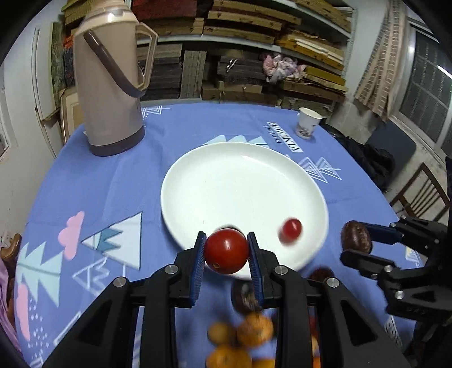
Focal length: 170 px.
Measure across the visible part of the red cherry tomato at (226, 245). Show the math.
Actual span: about 3.0 cm
Endpoints: (226, 228), (226, 274)
Apparent span = 274 - 228 = 46 px
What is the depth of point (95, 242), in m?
0.195
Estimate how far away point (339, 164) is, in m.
0.416
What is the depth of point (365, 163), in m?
0.894
